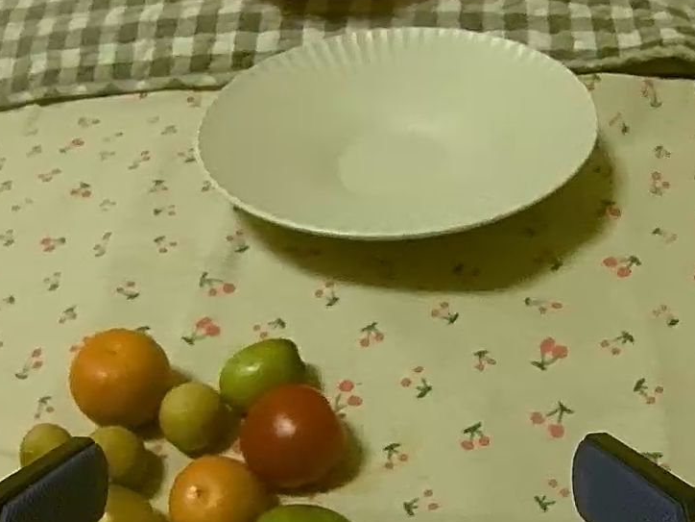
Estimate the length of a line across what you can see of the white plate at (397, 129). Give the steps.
Real size ≈ 20.9 cm
Edges: (197, 142), (598, 127)
Size in pixels = √((598 - 197)² + (142 - 127)²) = 401 px
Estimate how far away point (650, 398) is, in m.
0.265
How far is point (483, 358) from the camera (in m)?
0.292
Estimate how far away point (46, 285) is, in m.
0.360
